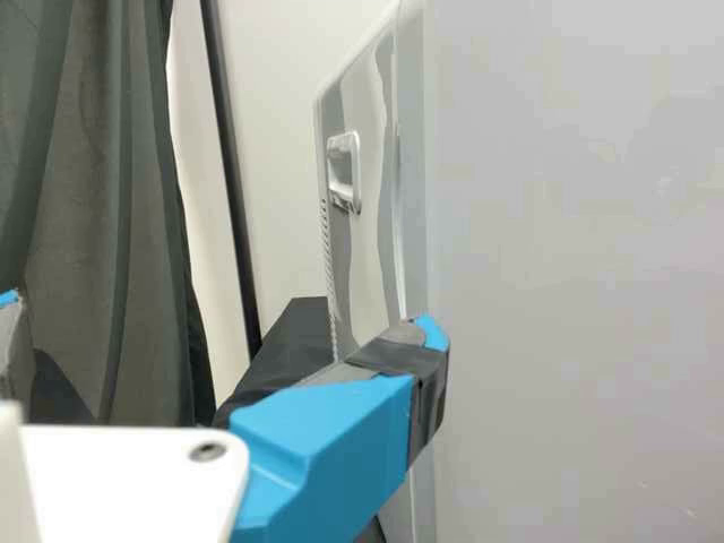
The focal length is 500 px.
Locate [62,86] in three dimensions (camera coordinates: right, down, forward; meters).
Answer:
(-0.335, -0.212, 0.581)

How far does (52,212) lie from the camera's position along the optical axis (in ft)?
1.890

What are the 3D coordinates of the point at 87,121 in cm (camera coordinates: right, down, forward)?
(-32.1, -18.0, 60.7)

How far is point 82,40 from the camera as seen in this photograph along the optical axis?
0.592 metres

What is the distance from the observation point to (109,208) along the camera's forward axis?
2.051ft

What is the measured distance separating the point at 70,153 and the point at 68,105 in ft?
0.175

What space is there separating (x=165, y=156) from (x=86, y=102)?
0.145 m

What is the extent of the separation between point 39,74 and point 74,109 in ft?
0.164

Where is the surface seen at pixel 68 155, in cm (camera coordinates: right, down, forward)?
(-33.5, -13.6, 59.1)

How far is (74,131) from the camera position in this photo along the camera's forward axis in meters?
0.595

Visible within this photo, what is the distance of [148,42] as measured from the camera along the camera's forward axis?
27.14 inches

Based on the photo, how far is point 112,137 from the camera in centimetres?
63.0

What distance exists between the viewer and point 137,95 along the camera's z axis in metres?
0.675

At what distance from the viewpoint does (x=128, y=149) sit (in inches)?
25.93

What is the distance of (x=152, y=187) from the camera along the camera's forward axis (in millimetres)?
697
